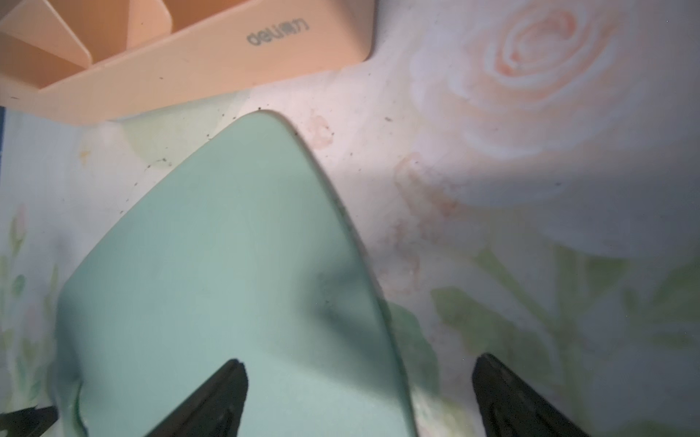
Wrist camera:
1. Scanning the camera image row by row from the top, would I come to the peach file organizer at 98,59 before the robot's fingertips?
Yes.
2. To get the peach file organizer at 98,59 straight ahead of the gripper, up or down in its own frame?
Move the gripper up.
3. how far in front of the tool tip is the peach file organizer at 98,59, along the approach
Roughly 10.8 centimetres.
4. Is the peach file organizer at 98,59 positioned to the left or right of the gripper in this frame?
The answer is left.
